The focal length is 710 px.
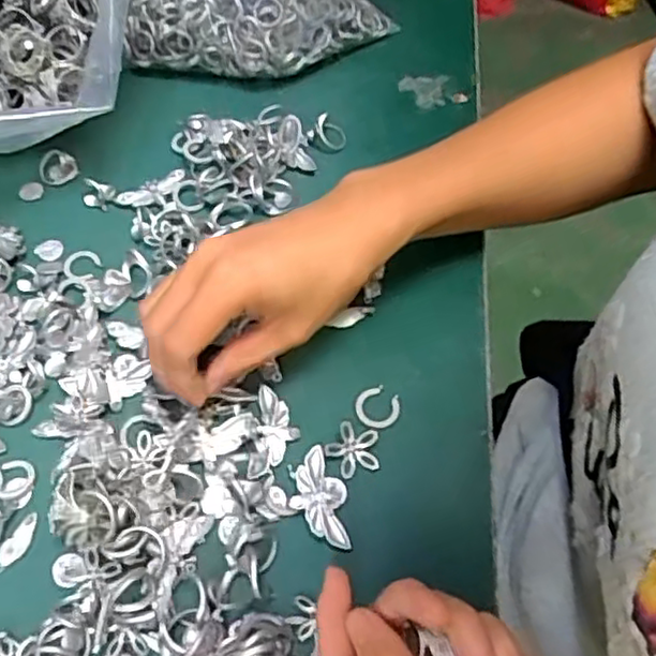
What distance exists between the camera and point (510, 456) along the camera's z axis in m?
0.47

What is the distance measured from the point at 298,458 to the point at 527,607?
149 millimetres

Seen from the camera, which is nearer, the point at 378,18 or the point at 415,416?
the point at 415,416

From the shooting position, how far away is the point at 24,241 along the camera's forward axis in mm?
417

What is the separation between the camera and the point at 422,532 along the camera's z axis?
34.4 cm

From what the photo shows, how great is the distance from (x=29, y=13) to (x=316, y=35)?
0.613ft

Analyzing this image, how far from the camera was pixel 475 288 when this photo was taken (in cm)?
40.8

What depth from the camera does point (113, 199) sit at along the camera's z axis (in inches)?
17.15

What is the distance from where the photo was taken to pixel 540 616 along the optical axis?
1.270 feet

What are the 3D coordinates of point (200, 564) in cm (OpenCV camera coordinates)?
(-5.9, 10.7, 32.4)

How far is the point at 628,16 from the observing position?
1.70 metres

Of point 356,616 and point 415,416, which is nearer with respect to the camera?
point 356,616

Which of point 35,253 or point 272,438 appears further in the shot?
point 35,253

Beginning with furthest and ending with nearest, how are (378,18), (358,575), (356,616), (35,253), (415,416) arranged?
(378,18) > (35,253) > (415,416) > (358,575) > (356,616)

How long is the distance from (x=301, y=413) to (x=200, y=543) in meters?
0.08

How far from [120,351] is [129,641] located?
0.15m

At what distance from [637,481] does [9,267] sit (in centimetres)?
33.8

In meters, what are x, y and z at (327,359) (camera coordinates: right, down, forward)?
(-0.002, 0.016, 0.383)

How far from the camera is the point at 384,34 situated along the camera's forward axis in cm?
52.3

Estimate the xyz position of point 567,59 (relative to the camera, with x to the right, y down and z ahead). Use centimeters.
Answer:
(54.5, -62.3, 168.3)

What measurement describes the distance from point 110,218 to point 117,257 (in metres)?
0.03

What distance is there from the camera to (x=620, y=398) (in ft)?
0.89

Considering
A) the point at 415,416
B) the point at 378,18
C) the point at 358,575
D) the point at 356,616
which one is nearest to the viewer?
the point at 356,616
